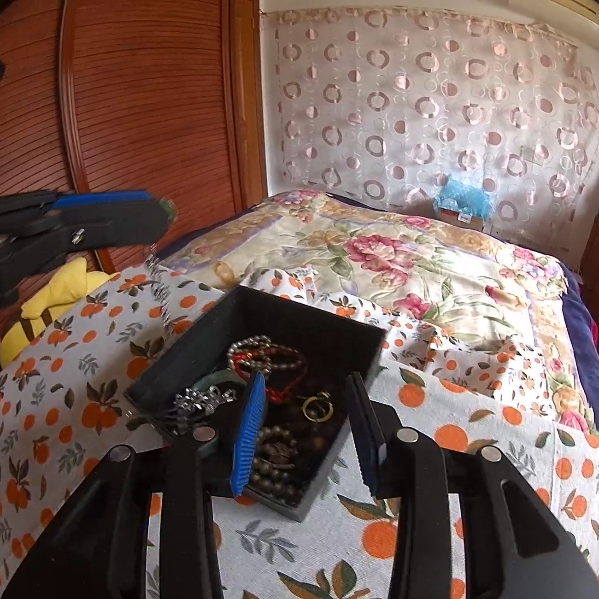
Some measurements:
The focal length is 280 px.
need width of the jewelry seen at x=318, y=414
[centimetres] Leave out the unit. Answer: 2.1
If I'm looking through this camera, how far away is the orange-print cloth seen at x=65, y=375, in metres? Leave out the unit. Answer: 0.220
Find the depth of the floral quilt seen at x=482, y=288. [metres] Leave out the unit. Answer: 0.780
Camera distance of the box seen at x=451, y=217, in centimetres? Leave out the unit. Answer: 146.8
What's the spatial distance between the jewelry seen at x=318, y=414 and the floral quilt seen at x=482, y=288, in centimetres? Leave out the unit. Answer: 82.8
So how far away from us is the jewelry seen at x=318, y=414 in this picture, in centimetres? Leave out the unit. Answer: 18.3
